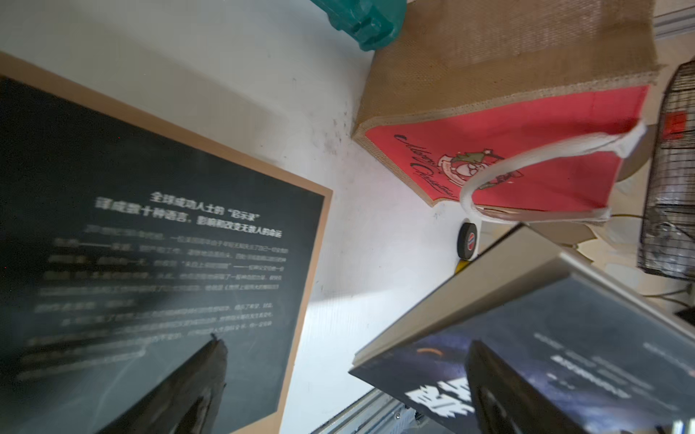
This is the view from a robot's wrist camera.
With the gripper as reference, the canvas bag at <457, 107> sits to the right.
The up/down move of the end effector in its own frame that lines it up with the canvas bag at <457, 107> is 7.2 cm up.
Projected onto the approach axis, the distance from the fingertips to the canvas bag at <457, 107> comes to 17.0 cm.
